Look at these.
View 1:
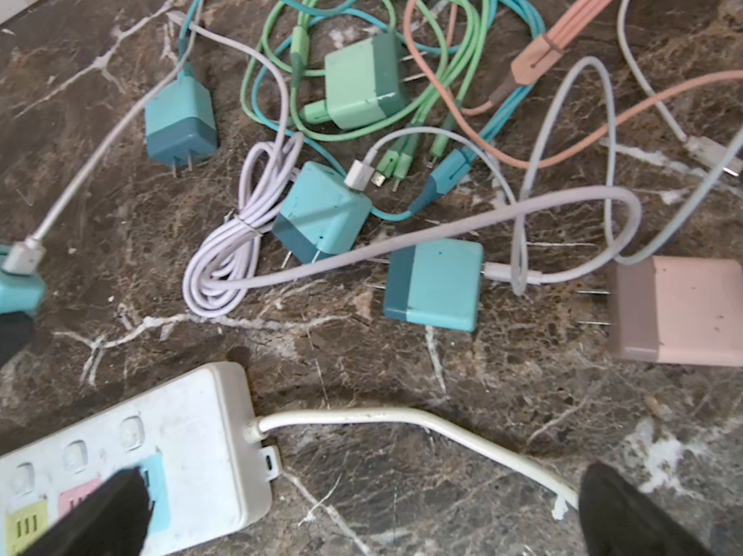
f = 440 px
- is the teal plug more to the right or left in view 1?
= left
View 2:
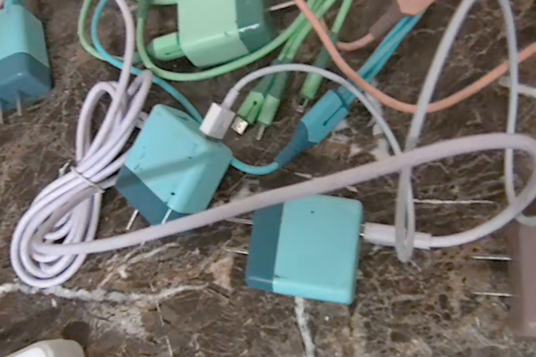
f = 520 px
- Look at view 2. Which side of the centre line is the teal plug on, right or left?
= left
